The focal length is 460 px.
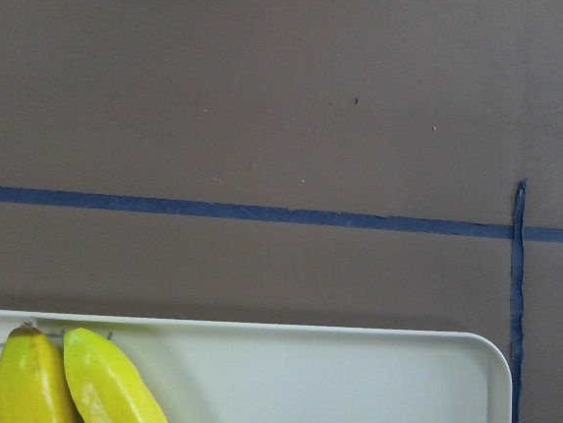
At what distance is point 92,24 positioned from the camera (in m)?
0.316

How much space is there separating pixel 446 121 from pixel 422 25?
0.244 feet

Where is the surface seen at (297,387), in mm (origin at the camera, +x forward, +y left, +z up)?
(301, -10, -116)

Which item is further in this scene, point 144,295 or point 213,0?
point 213,0

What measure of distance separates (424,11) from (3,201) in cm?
32.3

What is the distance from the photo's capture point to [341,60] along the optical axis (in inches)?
13.01

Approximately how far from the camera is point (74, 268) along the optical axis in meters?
0.298

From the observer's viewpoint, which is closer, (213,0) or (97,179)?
(97,179)

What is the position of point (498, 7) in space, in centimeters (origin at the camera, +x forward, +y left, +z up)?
(34.7, -16.6, 15.5)

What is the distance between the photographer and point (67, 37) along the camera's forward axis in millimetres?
314

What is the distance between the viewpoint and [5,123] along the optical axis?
304 mm

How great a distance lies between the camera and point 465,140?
0.333 m

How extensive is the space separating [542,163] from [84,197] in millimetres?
327

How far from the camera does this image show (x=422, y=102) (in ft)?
1.092

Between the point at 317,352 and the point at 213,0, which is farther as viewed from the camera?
the point at 213,0

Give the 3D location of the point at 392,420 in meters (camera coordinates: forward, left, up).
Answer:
(0.304, -0.075, -0.141)

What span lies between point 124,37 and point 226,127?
0.304ft

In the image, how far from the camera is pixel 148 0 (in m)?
0.322

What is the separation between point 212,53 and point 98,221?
13.9 cm

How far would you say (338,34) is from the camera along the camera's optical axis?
0.332m

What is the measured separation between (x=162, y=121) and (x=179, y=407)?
7.45 inches
